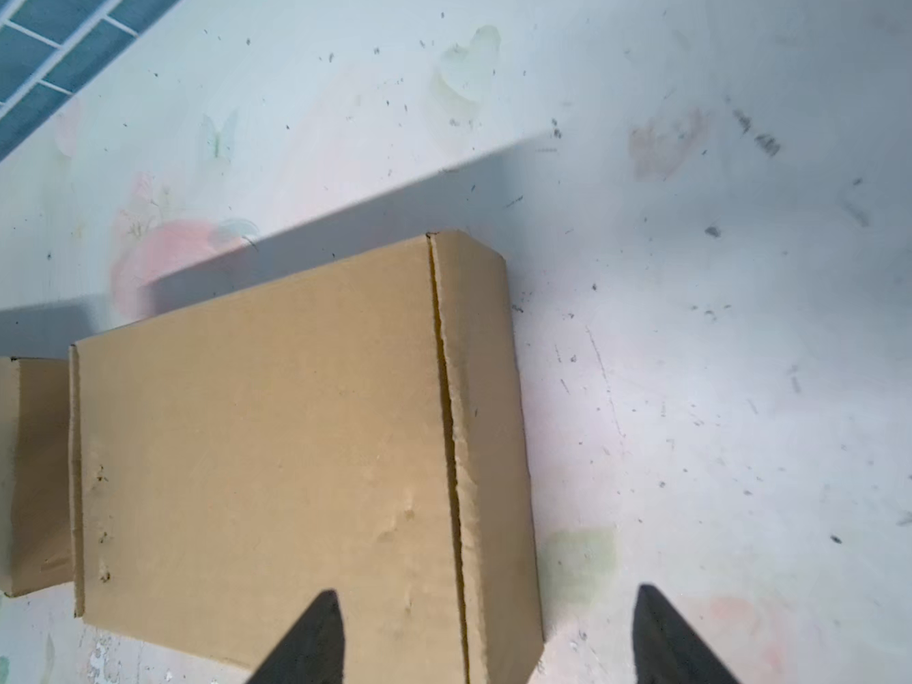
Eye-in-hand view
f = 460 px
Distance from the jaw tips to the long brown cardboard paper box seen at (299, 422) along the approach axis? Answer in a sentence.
That'd be 4.0 in.
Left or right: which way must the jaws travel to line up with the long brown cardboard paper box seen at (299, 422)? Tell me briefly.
Left, as far as I can tell.
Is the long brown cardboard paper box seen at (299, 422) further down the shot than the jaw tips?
No.
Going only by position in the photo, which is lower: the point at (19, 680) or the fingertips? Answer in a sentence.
In the photo, the point at (19, 680) appears lower than the fingertips.
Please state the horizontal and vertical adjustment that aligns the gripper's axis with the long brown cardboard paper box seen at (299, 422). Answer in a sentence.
It's 3.0 in left and 1.1 in down in the gripper's frame.
